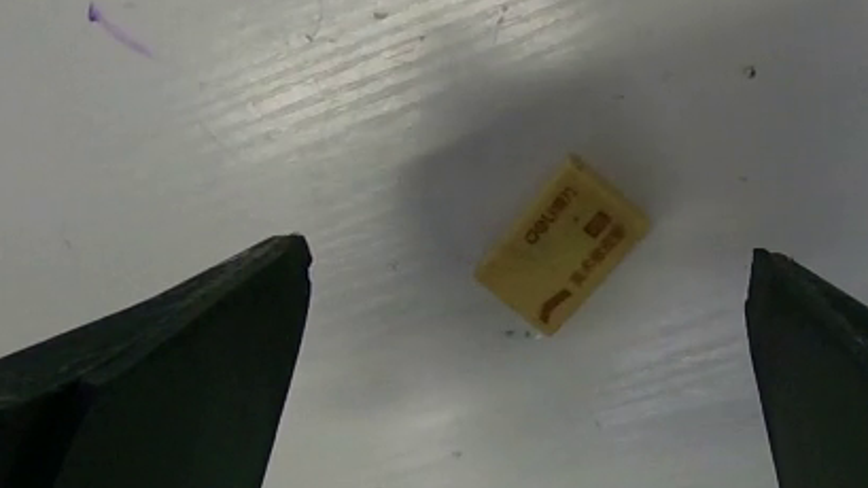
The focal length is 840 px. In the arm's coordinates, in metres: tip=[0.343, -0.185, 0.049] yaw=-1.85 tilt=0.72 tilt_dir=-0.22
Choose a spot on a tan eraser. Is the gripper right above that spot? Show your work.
Tan eraser: at (578, 232)
Spot straight below the gripper: (532, 236)
Error right in the image: about 0.009 m
Error up in the image: about 0.002 m
Image right, in the arm's axes = (cos(yaw), sin(yaw)) = (cos(-1.85), sin(-1.85)) = (-0.276, -0.961)
Image up, in the arm's axes = (-sin(yaw), cos(yaw)) = (0.961, -0.276)
Move = error right * image right + error up * image up = 0.009 * (-0.276, -0.961) + 0.002 * (0.961, -0.276) = (-0.001, -0.009) m
Goal = tip + move = (0.343, -0.185) + (-0.001, -0.009) = (0.342, -0.194) m
Length of the move = sqrt((-0.001)^2 + (-0.009)^2) = 0.009 m
Lined up (within 0.02 m)? 0.009 < 0.02, so yes
